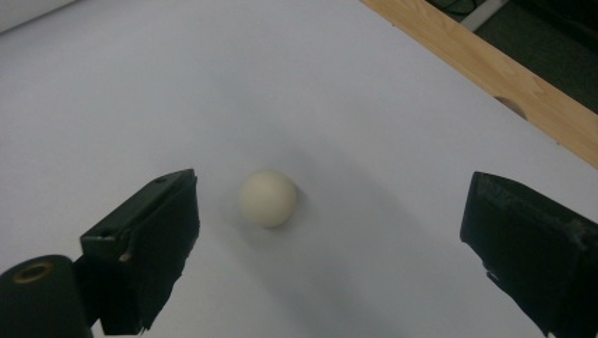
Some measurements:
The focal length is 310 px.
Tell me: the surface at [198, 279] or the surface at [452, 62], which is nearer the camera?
the surface at [198, 279]

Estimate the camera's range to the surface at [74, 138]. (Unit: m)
~0.235 m

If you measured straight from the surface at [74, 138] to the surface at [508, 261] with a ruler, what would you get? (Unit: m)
~0.279 m

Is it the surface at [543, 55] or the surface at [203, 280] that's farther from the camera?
the surface at [543, 55]

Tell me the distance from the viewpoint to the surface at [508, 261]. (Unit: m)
~0.075 m

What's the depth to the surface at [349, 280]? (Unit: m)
~0.216 m

